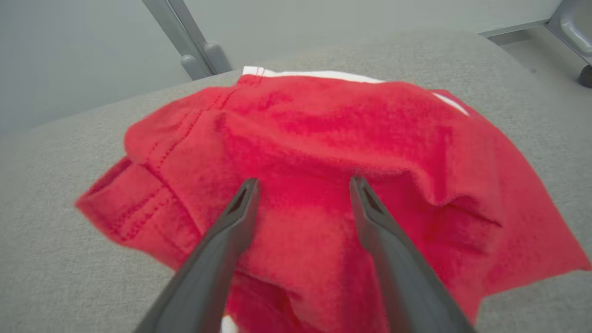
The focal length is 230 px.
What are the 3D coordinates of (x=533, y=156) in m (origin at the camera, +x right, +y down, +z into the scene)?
(0.170, -0.007, 0.157)

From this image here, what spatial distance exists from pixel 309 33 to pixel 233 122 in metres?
0.485

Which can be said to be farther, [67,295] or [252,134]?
[67,295]

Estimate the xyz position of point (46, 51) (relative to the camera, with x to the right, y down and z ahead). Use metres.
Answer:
(-0.535, -0.245, 0.456)

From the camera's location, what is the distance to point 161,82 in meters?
0.565

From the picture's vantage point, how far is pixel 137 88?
568 millimetres

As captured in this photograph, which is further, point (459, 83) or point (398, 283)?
point (459, 83)

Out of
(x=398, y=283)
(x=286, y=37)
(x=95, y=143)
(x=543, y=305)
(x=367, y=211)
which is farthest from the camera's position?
(x=286, y=37)

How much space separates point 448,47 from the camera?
232 mm

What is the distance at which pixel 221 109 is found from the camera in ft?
0.471

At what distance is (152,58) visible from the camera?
1.681 feet

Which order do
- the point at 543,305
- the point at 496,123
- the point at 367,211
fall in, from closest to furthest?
the point at 367,211
the point at 543,305
the point at 496,123

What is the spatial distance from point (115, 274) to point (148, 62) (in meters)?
0.523

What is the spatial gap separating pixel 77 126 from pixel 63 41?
354 millimetres

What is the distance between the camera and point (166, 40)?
485 mm

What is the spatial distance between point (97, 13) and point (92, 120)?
31.4cm

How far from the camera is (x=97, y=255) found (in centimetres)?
16.6

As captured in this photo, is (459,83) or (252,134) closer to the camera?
(252,134)

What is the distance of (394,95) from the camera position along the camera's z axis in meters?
0.136

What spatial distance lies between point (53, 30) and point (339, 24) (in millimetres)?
593

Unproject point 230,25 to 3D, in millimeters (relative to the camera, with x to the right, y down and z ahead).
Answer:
(-143, -304, 491)

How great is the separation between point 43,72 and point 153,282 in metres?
0.664

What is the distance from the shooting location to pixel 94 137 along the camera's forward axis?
9.61 inches
